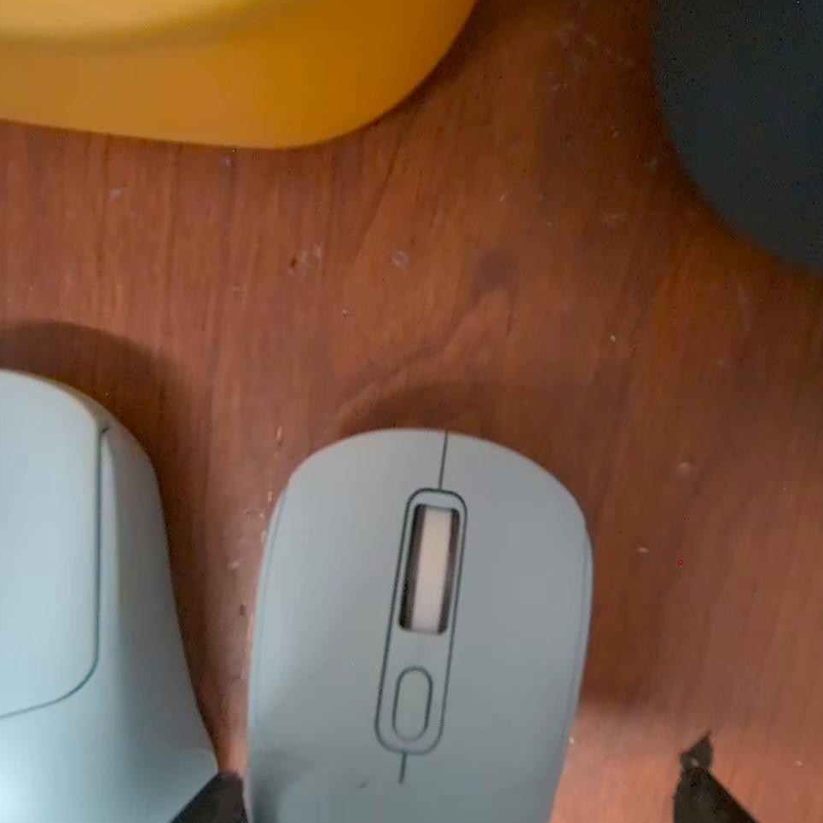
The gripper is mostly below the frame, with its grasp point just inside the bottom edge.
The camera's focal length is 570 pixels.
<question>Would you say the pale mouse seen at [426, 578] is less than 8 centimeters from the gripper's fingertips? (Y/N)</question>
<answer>Y.</answer>
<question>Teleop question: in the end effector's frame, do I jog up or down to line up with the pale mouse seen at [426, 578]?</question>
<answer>Up.</answer>
